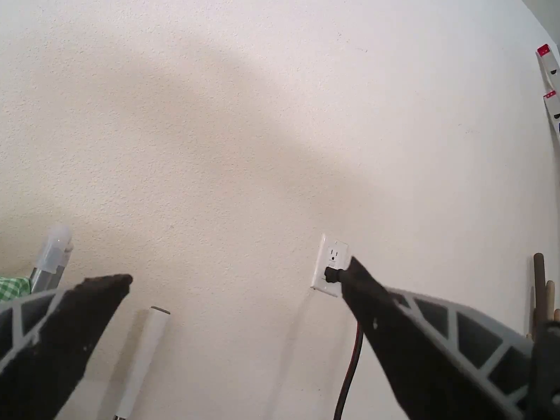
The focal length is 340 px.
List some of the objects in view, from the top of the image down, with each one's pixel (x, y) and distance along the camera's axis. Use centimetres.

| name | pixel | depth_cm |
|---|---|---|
| white electrical outlet | [333, 253] | 69.7 |
| brown wooden handle | [539, 311] | 96.3 |

